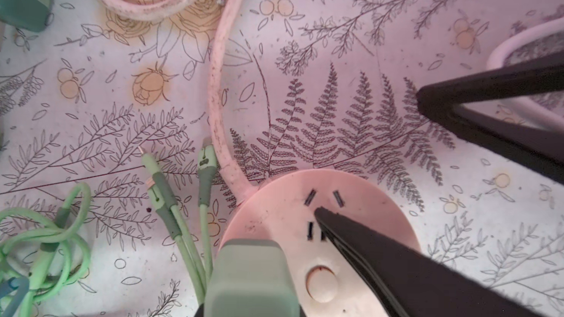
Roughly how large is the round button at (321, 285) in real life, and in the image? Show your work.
Physical size ~ 1.5 cm
Edges: (316, 266), (327, 301)
Apparent size = sqrt((327 - 316)**2 + (301 - 266)**2) = 37 px
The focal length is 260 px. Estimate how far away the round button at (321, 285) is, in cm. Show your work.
Depth = focal length * physical size / apparent size = 260 * 1.5 / 37 = 10.5 cm
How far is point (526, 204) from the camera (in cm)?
15.0
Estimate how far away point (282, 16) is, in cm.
14.3
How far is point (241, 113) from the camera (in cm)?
14.4
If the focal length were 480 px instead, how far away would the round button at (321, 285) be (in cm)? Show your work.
Depth = focal length * physical size / apparent size = 480 * 1.5 / 37 = 19.5 cm
